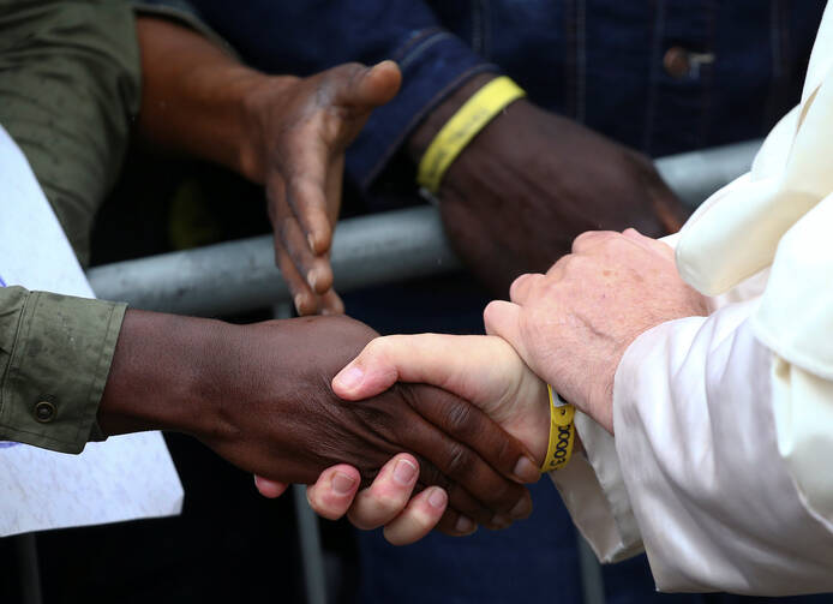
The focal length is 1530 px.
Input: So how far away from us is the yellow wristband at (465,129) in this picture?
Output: Depth: 83.1 cm.
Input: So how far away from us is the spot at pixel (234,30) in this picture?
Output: Depth: 89.5 cm.
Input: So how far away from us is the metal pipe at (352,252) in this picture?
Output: Depth: 77.7 cm.
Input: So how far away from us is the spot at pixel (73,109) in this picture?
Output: Depth: 78.9 cm.
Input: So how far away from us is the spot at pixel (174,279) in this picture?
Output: Depth: 75.9 cm.
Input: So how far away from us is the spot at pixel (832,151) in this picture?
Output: Depth: 57.1 cm.
